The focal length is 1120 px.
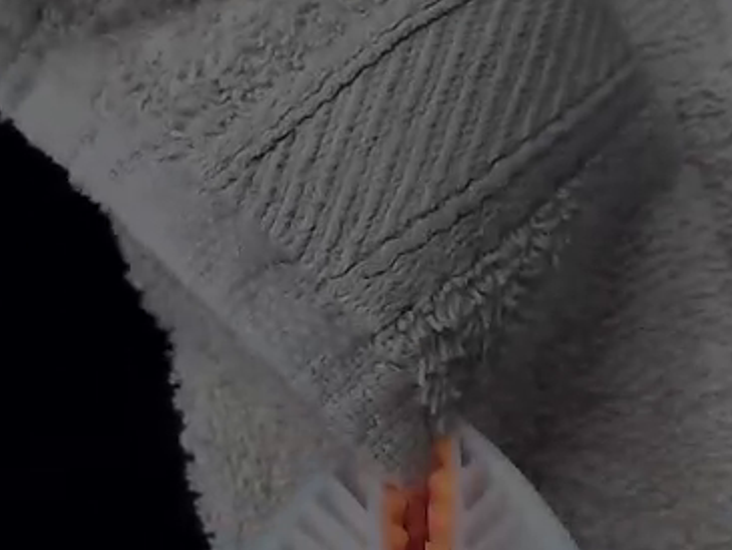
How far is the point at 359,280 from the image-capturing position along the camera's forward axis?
0.438 ft

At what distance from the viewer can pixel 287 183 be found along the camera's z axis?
131mm

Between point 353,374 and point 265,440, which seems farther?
point 265,440

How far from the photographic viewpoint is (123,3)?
5.33 inches

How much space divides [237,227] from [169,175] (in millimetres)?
10

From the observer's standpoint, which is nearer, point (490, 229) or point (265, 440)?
point (490, 229)

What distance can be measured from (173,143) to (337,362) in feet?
0.107

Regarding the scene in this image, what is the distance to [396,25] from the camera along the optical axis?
0.132 metres

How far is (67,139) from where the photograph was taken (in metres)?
0.130

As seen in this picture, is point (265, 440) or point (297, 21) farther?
point (265, 440)

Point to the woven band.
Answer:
(436, 123)

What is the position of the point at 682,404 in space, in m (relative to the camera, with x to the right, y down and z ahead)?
(0.044, 0.018, 0.148)

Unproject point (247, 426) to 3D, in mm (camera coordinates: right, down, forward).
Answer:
(-18, 23, 166)

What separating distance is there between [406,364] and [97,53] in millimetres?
55

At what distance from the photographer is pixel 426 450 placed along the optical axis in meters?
0.129

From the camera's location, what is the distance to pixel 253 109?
12.9cm

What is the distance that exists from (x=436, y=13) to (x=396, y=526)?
0.200 ft

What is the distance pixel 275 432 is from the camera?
6.39 inches
